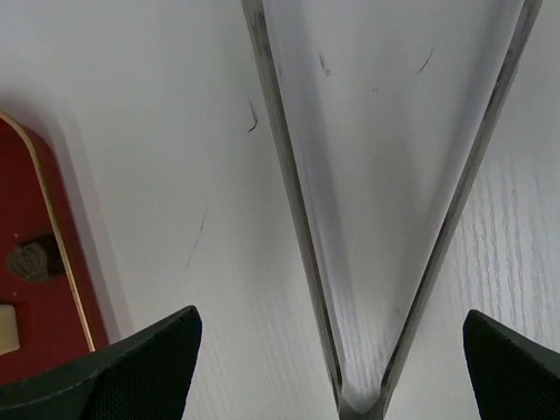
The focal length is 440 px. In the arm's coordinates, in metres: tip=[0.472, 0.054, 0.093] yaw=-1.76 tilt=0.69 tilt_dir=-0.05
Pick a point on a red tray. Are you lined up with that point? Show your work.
Red tray: at (23, 200)
Going straight down, the gripper lands at: (350, 273)
Error right in the picture ≈ -0.174 m
Error up in the picture ≈ 0.035 m
Picture right, in the arm's axes = (cos(yaw), sin(yaw)) = (cos(-1.76), sin(-1.76)) = (-0.188, -0.982)
Picture up, in the arm's axes = (-sin(yaw), cos(yaw)) = (0.982, -0.188)
Move = error right × picture right + error up × picture up = -0.174 × (-0.188, -0.982) + 0.035 × (0.982, -0.188) = (0.067, 0.164) m
New position = tip + move = (0.472, 0.054) + (0.067, 0.164) = (0.539, 0.218) m
Distance to move = √(0.067² + 0.164²) = 0.177 m
Lined up (within 0.02 m)? 0.177 ≥ 0.02, so no
